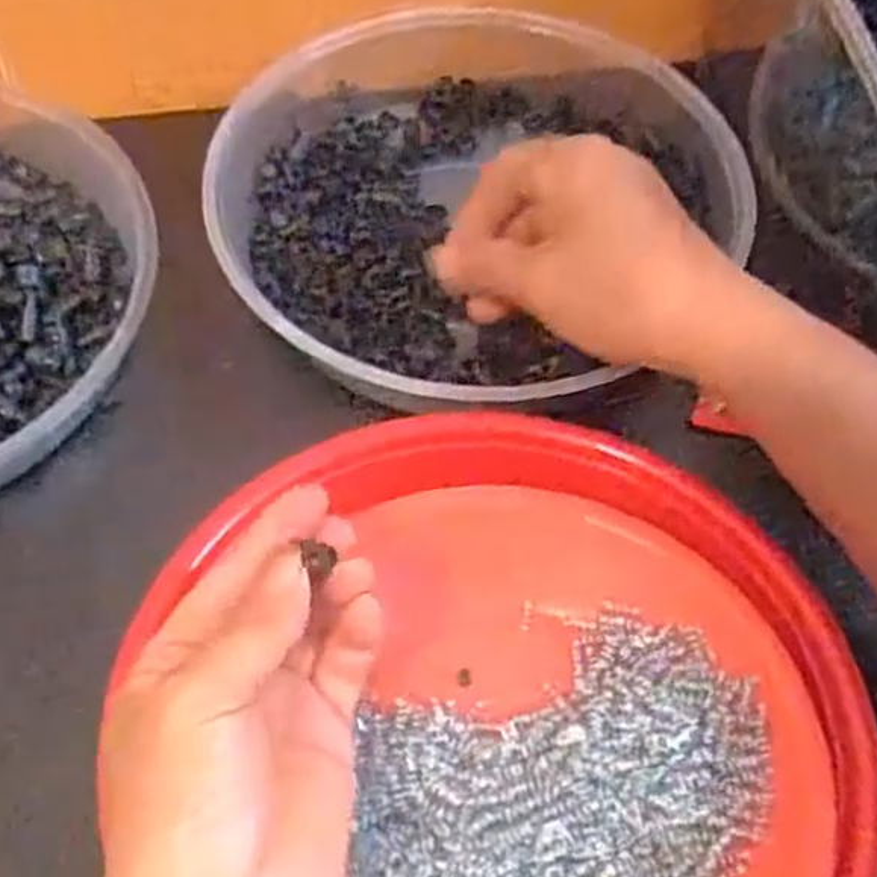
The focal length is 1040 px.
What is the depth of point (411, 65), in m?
0.439
